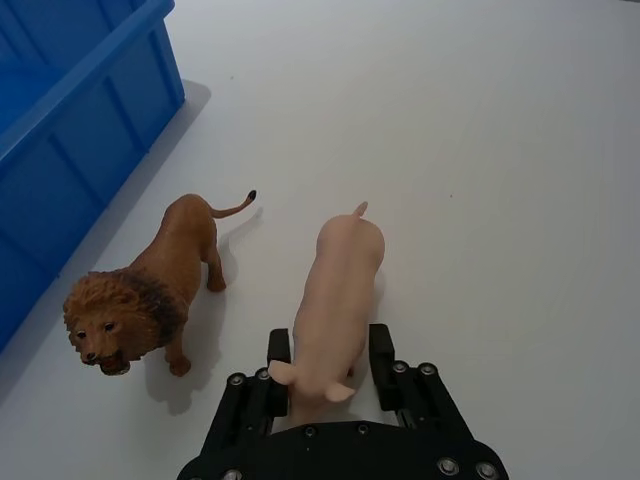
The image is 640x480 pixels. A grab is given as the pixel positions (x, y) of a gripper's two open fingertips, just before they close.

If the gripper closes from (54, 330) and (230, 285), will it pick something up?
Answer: Yes

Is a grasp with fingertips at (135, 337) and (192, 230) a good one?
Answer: No

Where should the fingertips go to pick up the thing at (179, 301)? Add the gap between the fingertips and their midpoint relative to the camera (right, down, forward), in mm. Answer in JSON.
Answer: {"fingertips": [[111, 266], [224, 293]], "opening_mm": 50, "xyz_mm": [-61, 16, 157]}

